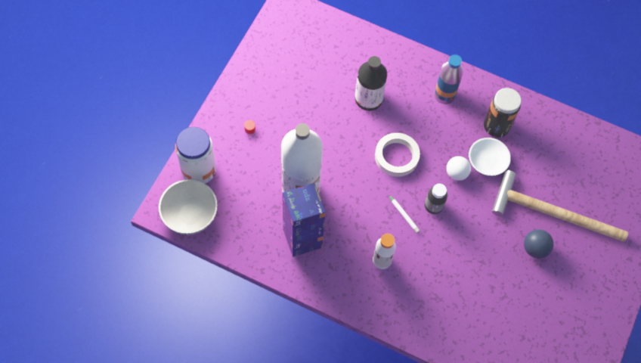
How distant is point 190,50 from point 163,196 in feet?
4.63

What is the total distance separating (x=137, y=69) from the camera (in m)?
3.39

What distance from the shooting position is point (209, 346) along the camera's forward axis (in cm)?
297.7

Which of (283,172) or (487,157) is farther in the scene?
(487,157)

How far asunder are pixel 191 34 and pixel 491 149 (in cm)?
157.7

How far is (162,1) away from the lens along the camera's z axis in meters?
3.51

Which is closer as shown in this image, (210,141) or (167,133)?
(210,141)

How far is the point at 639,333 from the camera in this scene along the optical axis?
119.55 inches

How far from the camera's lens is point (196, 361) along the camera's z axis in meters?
2.96

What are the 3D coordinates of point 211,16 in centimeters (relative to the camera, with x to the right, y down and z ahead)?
(-41.1, -62.1, 349.3)

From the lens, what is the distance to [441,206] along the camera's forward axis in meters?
2.13

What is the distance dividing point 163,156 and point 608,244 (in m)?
1.65

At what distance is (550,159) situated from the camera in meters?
2.25

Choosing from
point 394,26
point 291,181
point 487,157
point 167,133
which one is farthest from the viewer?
point 394,26

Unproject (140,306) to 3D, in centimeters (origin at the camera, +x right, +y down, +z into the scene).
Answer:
(-58.4, 40.7, 302.4)

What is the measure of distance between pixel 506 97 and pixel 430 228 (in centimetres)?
34.9

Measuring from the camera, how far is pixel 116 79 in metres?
3.37
